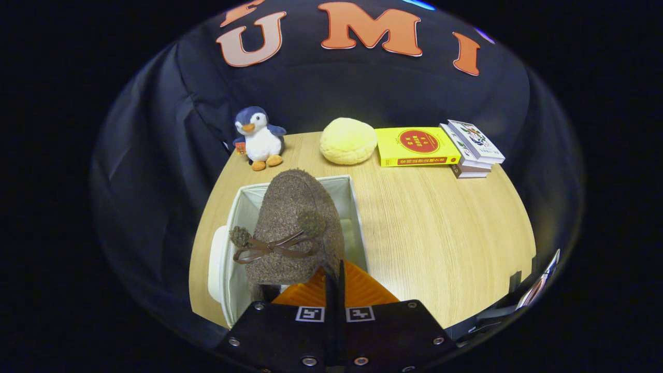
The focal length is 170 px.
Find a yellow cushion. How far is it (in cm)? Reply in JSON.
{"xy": [347, 140], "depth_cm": 42.1}
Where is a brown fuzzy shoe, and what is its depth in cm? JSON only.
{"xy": [289, 227], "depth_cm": 12.5}
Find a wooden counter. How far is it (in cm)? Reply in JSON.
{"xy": [440, 227], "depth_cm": 35.1}
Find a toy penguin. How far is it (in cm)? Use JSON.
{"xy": [257, 137], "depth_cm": 44.4}
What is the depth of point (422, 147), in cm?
46.0
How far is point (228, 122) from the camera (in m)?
0.664
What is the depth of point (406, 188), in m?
0.438
